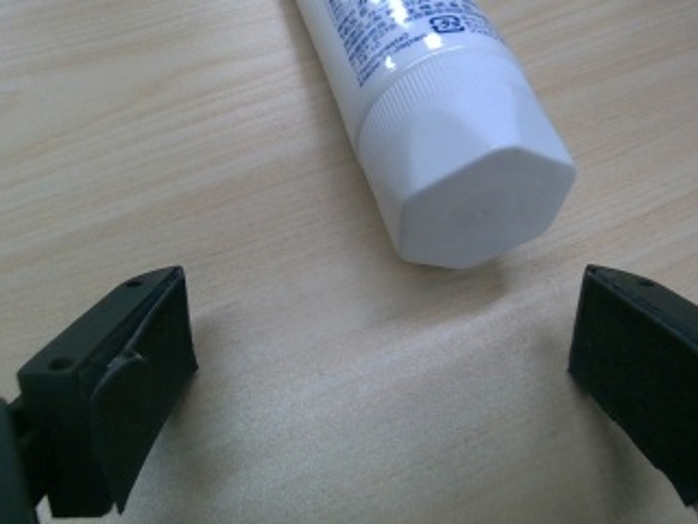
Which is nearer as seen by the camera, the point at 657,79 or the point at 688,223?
the point at 688,223

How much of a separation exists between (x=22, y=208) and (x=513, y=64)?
0.126 metres

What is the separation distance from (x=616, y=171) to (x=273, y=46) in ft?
0.365

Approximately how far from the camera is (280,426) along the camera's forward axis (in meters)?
0.103

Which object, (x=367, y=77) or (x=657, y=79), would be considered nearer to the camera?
(x=367, y=77)

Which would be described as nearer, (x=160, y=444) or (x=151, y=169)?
(x=160, y=444)

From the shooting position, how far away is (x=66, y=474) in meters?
0.061

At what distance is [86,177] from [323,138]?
0.219ft

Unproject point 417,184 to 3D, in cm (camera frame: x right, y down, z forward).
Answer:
(1.3, -1.4, 8.7)

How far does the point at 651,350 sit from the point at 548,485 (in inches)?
1.67

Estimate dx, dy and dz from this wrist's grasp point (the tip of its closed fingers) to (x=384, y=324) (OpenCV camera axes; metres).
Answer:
(0.002, 0.007, 0.000)

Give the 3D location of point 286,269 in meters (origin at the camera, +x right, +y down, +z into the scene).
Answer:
(-0.016, 0.002, 0.119)

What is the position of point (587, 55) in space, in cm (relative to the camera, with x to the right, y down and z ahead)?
(7.8, -6.7, 15.6)

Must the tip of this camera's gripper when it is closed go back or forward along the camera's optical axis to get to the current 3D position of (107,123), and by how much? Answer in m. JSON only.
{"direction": "forward", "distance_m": 0.023}

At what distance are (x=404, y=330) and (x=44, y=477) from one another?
0.076m

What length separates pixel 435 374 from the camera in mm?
109

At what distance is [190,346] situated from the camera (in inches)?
4.02

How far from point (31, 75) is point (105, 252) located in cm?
7.2

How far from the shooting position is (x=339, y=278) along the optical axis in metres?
0.119

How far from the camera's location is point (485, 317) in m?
0.116

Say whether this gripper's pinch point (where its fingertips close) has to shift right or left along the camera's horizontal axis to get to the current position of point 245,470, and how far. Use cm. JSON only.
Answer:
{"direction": "left", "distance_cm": 2.8}

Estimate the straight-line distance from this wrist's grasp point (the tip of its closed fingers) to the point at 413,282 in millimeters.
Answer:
11

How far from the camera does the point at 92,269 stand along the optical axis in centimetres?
11.7

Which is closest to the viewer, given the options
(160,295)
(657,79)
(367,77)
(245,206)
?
(160,295)

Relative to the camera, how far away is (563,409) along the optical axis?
10.7cm

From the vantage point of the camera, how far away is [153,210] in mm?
125

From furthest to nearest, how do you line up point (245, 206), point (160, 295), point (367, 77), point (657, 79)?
point (657, 79) > point (245, 206) > point (367, 77) > point (160, 295)
